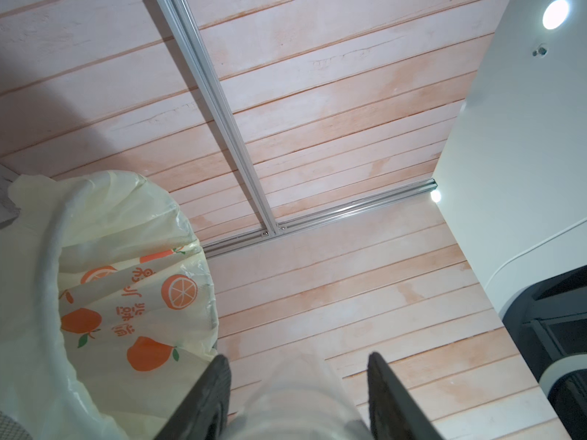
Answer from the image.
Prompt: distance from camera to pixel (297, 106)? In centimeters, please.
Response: 51.8 centimeters

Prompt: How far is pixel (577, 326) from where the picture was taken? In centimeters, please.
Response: 199.1 centimeters

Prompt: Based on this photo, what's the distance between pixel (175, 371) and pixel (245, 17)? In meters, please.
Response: 0.481 meters

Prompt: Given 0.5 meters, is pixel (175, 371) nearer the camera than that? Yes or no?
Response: yes

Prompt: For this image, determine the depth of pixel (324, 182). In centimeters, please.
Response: 72.9 centimeters

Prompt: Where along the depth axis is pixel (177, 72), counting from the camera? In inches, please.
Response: 16.2 inches

